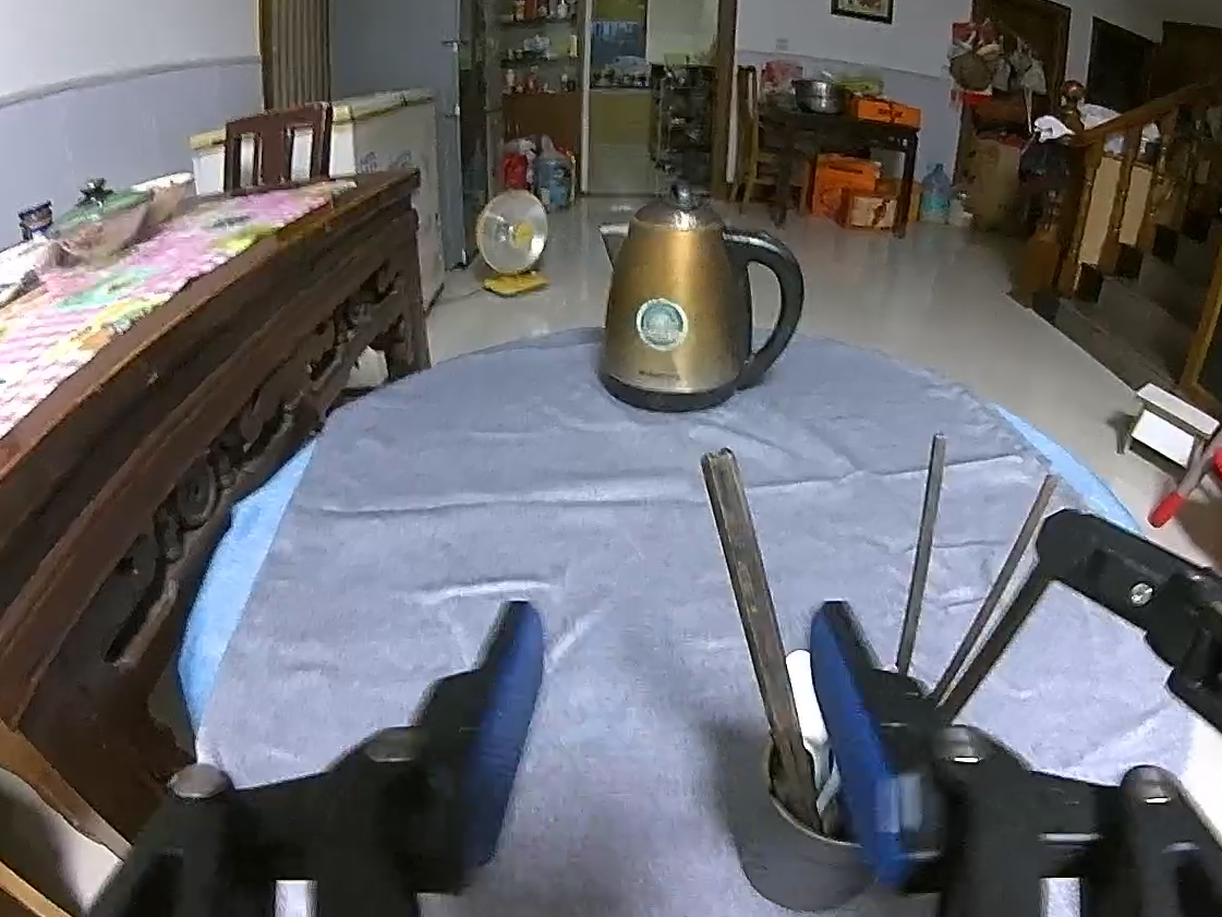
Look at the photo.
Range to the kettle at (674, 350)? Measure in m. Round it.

That's 0.69 m.

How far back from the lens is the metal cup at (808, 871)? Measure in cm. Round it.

26 cm from the camera.

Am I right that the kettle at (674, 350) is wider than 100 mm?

yes

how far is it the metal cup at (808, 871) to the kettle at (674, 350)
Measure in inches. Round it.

Around 21 in.

